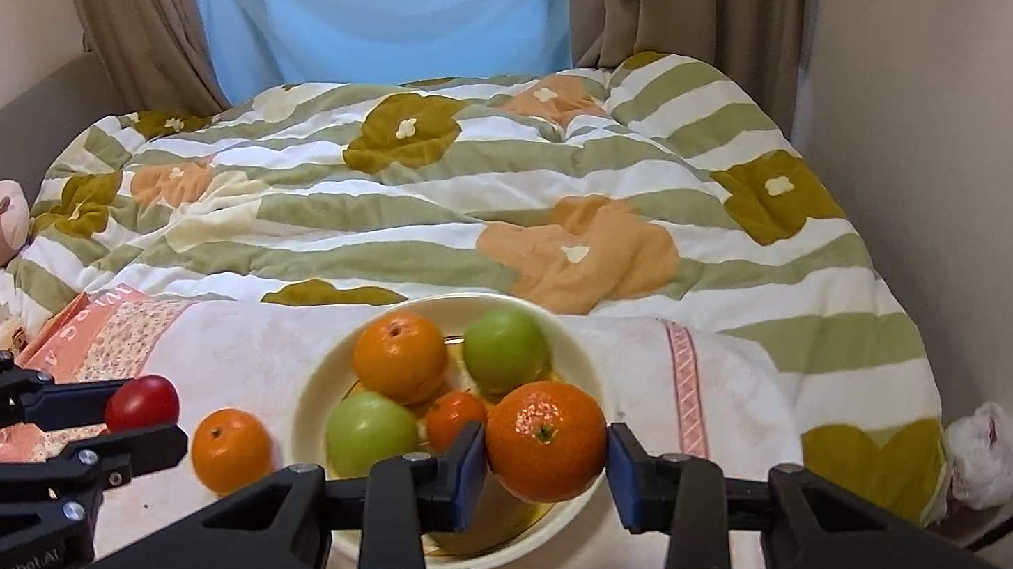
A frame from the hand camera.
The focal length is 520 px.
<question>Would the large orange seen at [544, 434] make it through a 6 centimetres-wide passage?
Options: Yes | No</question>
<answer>Yes</answer>
